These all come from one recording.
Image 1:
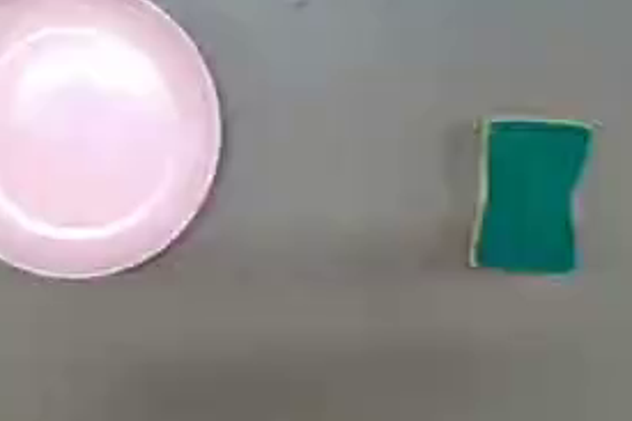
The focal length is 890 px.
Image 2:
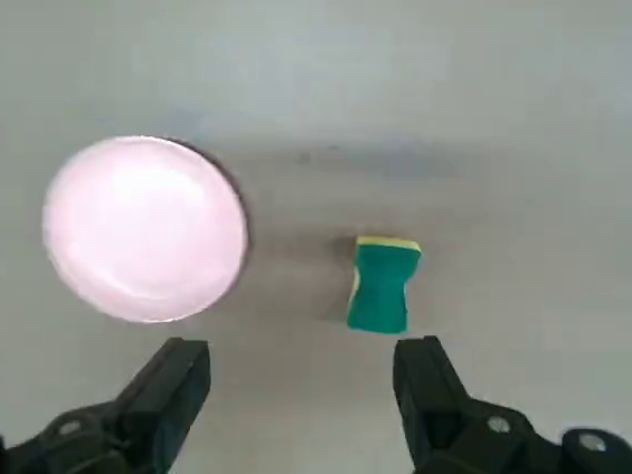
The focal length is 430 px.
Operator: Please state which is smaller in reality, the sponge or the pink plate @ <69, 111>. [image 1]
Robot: The sponge
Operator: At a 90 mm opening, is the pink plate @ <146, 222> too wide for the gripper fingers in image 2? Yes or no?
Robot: Yes
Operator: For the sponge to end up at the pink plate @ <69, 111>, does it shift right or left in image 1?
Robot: Left
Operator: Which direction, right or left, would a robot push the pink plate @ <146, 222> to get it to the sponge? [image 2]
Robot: Right
